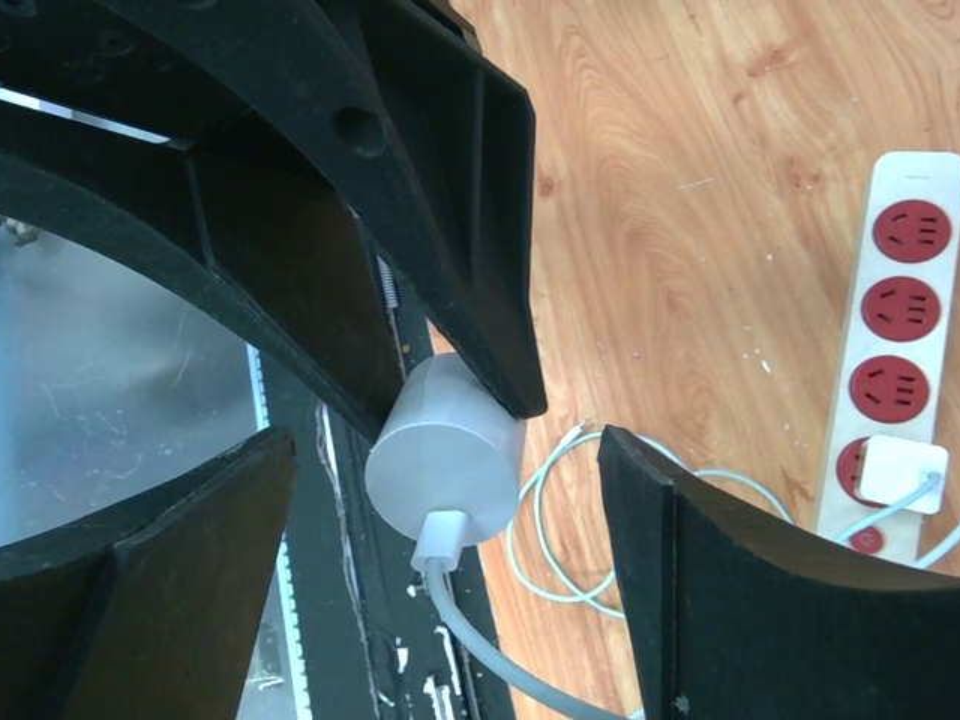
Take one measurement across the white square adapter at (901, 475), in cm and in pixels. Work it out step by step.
True size ≈ 2.9 cm
Opposite edges: (897, 500), (908, 440)
Size in the image = √((908 − 897)² + (500 − 440)²) = 61 px
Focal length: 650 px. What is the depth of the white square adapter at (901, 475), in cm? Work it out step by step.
Depth = focal length × true size ÷ size in the image = 650 × 2.9 ÷ 61 = 30.9 cm
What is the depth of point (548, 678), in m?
0.40
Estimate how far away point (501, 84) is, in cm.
15.6
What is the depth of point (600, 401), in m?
0.43
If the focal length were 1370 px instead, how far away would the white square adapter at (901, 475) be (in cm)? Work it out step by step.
Depth = focal length × true size ÷ size in the image = 1370 × 2.9 ÷ 61 = 65.1 cm
